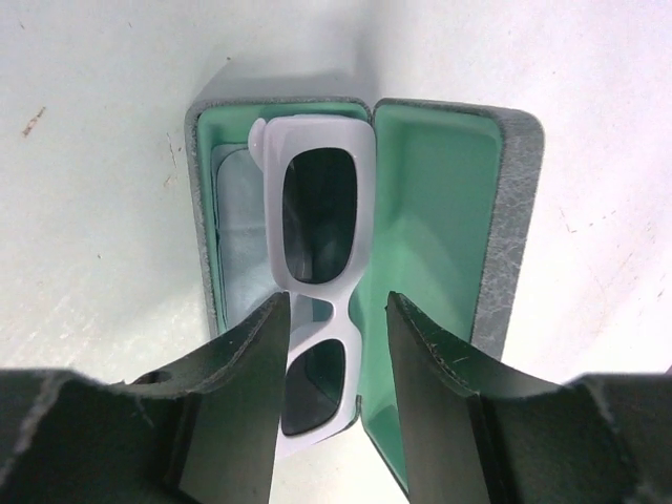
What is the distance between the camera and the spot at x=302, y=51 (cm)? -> 15.6 cm or so.
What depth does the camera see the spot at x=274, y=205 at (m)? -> I'd say 0.139 m.
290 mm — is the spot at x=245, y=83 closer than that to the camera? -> Yes.
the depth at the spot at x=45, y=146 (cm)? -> Looks like 12.6 cm.
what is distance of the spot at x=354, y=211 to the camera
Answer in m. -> I'd say 0.158 m.
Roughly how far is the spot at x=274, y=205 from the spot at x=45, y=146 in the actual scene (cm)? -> approx 7.1 cm
